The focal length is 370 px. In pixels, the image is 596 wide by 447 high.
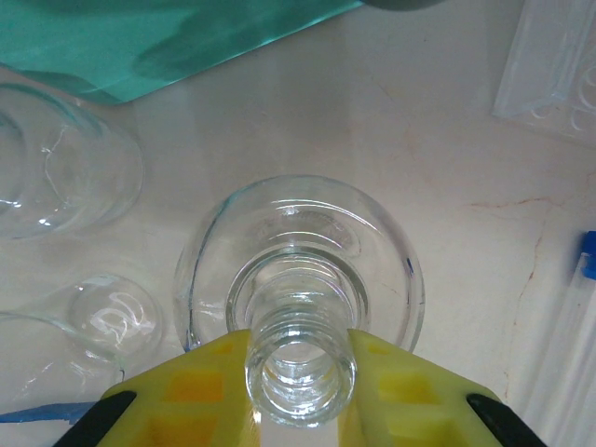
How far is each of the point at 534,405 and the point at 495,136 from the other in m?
0.129

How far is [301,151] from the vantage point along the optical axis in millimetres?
157

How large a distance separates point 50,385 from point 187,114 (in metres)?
0.135

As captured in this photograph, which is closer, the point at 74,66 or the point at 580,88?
the point at 74,66

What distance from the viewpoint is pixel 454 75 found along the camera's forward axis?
0.513 feet

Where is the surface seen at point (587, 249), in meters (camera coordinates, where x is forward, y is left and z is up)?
(0.163, -0.131, -0.012)

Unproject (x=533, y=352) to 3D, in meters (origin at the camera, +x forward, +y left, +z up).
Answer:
(0.171, -0.112, -0.061)

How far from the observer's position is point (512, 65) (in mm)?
156

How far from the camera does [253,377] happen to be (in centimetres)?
6.9

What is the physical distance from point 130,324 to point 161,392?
110mm

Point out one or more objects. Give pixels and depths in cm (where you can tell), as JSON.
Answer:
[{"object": "clear glass flask", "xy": [298, 242]}, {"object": "blue tweezers", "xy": [47, 410], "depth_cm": 16.2}, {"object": "tiny clear dish", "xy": [102, 326]}, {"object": "clear beaker", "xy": [56, 163]}]

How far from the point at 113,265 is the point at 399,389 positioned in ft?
0.437

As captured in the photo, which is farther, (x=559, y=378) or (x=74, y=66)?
(x=559, y=378)

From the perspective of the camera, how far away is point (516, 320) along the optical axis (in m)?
0.169

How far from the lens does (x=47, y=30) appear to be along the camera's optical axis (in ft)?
0.261

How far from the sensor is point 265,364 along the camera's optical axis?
0.076 metres

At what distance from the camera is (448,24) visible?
0.505 ft

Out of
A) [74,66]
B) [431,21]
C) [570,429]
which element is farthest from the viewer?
[570,429]
